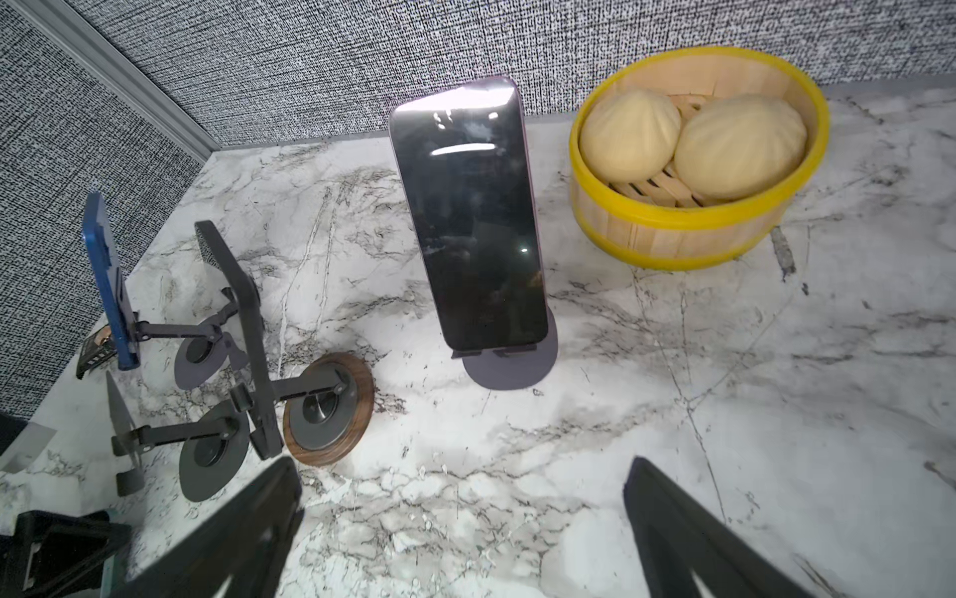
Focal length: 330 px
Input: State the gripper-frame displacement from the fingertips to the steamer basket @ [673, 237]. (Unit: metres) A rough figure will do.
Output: 0.15m to the right / 0.01m up / 0.17m forward
